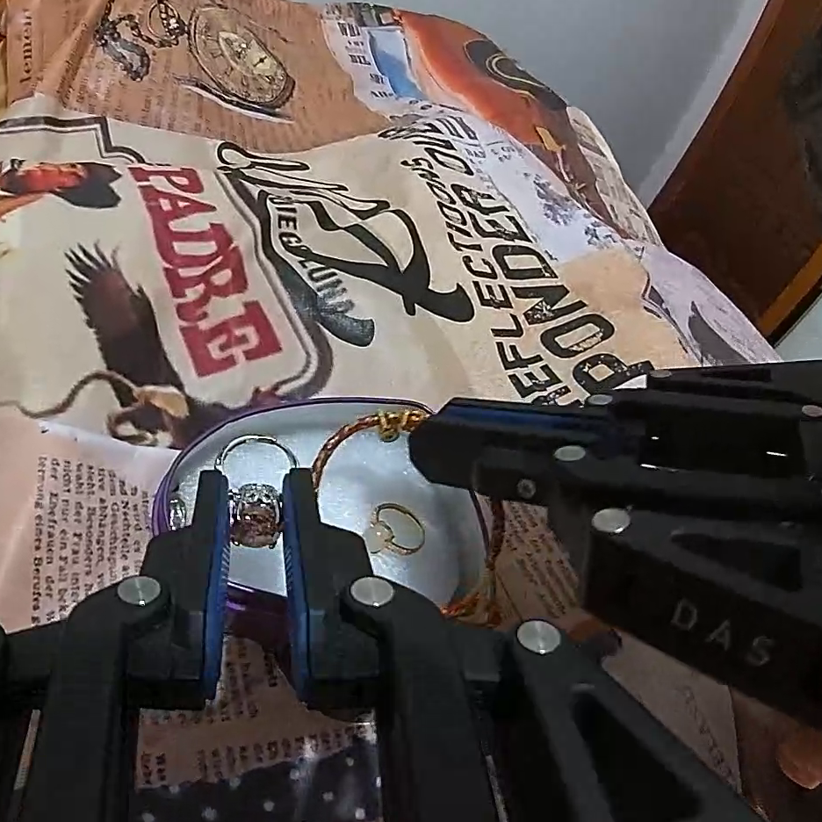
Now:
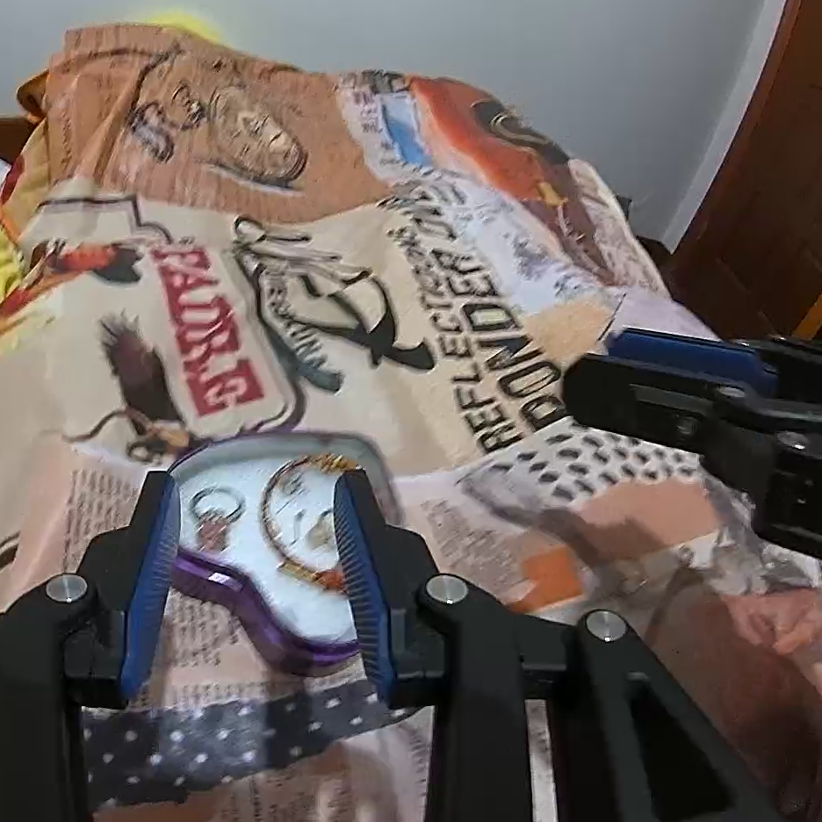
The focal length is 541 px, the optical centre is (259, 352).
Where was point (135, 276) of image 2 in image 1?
[112, 198]
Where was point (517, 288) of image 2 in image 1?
[546, 232]
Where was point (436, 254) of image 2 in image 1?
[456, 188]
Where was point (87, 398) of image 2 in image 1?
[55, 353]
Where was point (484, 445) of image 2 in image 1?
hidden
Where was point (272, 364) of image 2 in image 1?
[288, 310]
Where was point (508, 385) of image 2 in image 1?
[554, 341]
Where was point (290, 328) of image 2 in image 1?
[306, 266]
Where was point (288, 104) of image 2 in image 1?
[271, 28]
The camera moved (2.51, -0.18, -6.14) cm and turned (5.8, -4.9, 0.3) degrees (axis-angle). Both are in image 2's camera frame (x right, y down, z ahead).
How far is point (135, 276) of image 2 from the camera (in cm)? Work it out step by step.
In image 1: (112, 198)
Lens distortion: too large to triangulate
Depth ≈ 30.5 cm
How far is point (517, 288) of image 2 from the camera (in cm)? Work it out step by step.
In image 1: (546, 232)
Lens distortion: too large to triangulate
Depth ≈ 37.0 cm
